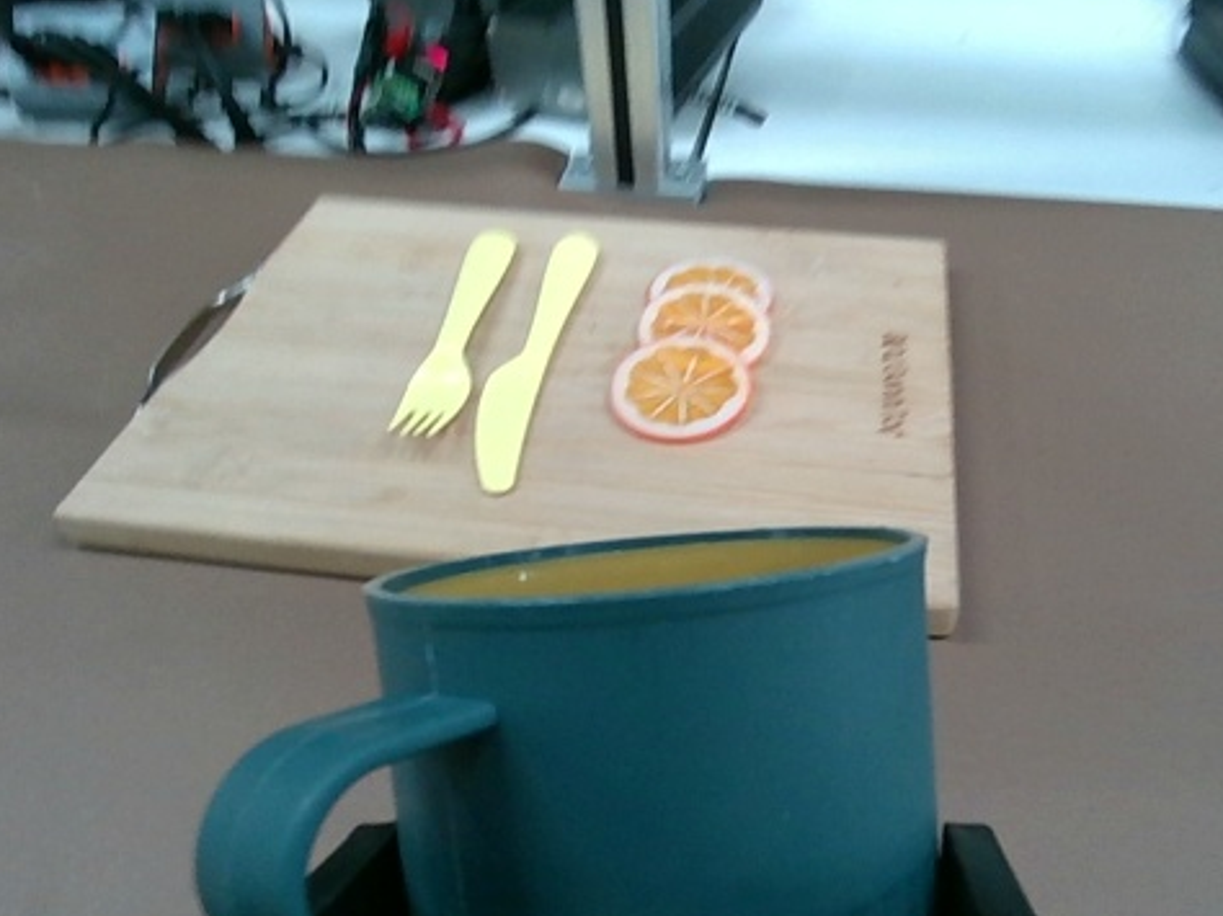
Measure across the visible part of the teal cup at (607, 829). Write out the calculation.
Physical size ≈ 8.7 cm
Opposite edges: (198, 841), (936, 821)
Apparent size = √((936 − 198)² + (841 − 821)²) = 738 px
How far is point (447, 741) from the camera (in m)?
0.106
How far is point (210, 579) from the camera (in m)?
0.360
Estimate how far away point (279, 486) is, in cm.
37.3
